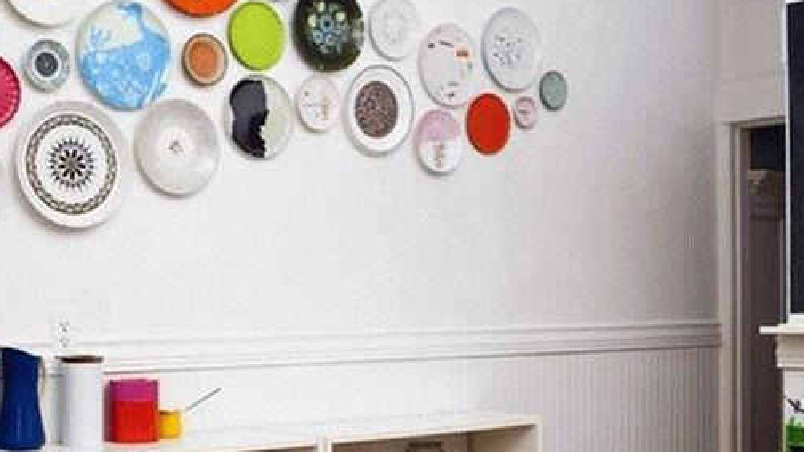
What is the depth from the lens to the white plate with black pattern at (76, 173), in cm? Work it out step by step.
Edges: (69, 101), (69, 229)
True size parallel to the image plane ≈ 32.6 cm
Size in pixels = 229 - 101 = 128 px
Focal length ≈ 1220 px
Depth = focal length · true size / size in pixels = 1220 · 32.6 / 128 = 310.7 cm
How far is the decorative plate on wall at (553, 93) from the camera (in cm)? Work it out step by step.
Edges: (553, 70), (553, 111)
True size parallel to the image plane ≈ 14.2 cm
Size in pixels = 111 - 70 = 41 px
Depth = focal length · true size / size in pixels = 1220 · 14.2 / 41 = 422.5 cm
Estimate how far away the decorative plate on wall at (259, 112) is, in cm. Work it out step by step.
Edges: (259, 75), (259, 159)
True size parallel to the image plane ≈ 23.5 cm
Size in pixels = 159 - 75 = 84 px
Depth = focal length · true size / size in pixels = 1220 · 23.5 / 84 = 341.3 cm
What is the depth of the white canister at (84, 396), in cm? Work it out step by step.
Edges: (81, 353), (81, 450)
True size parallel to the image plane ≈ 23.5 cm
Size in pixels = 450 - 353 = 97 px
Depth = focal length · true size / size in pixels = 1220 · 23.5 / 97 = 295.6 cm
